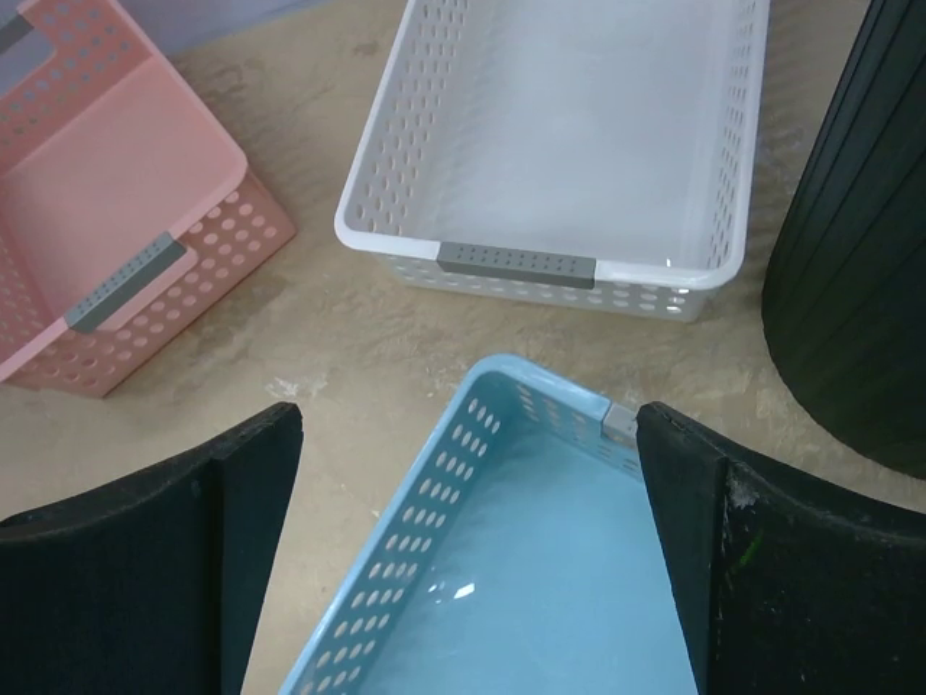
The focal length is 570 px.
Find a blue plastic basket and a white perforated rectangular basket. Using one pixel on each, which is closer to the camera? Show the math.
Blue plastic basket: pixel (510, 572), depth ≈ 31.4 cm
White perforated rectangular basket: pixel (554, 155), depth ≈ 39.0 cm
Compare the depths: 31.4 < 39.0
Answer: blue plastic basket
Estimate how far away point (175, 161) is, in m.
0.47
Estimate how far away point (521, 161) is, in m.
0.39
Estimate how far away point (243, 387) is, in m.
0.39
